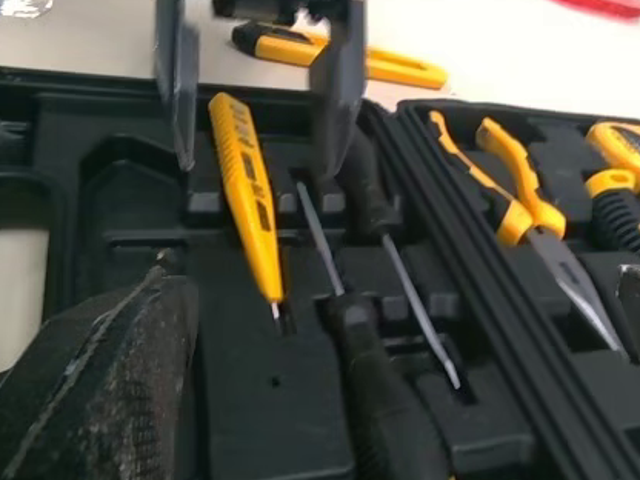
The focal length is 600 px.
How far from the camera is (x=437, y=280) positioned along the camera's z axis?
0.230 metres

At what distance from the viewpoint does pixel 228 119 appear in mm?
262

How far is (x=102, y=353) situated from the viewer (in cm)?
6.9

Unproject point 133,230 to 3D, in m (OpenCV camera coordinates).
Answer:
(-0.069, -0.004, 0.233)

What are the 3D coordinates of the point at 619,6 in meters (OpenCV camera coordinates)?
(0.331, -0.259, 0.635)

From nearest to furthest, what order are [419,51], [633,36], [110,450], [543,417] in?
[110,450], [543,417], [419,51], [633,36]

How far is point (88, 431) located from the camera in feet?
0.203

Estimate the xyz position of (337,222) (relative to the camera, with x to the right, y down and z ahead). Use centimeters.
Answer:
(0.8, -0.8, 25.6)

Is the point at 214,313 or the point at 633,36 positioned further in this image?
the point at 633,36

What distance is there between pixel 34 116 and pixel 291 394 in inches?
6.56

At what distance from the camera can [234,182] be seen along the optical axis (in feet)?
0.781

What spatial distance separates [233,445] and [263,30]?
0.931 feet

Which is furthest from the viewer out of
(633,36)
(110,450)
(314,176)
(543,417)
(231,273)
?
(633,36)

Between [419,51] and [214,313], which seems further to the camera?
[419,51]

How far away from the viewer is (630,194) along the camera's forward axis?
11.50 inches

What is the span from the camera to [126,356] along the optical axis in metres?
0.072

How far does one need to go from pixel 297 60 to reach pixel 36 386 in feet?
1.126

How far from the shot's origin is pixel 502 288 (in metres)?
0.227

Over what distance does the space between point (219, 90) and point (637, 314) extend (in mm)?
234

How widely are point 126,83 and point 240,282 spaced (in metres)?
0.120

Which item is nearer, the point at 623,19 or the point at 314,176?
the point at 314,176

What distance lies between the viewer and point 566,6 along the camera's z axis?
0.633 meters

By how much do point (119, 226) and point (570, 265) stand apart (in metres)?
0.180
